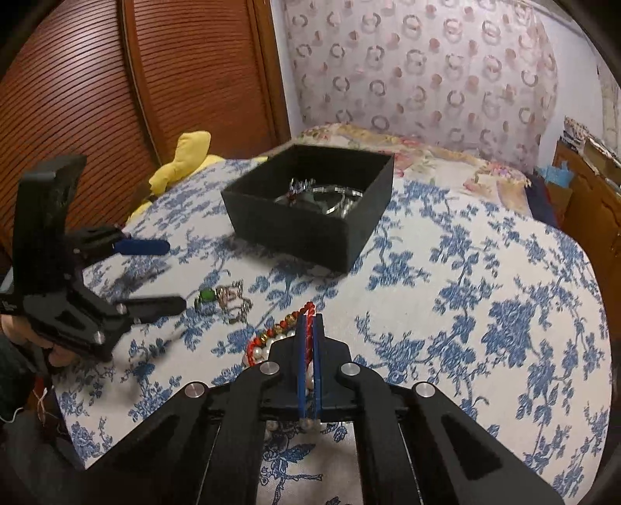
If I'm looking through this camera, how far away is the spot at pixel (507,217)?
Around 0.216 m.
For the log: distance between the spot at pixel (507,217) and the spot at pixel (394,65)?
Around 1.891 m.
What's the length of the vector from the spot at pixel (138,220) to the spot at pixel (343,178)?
Around 0.339 m.
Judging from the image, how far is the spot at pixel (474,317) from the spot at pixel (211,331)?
Around 0.202 m.
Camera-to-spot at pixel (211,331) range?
Around 0.170 m.
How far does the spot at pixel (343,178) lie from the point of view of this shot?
Around 0.266 m.
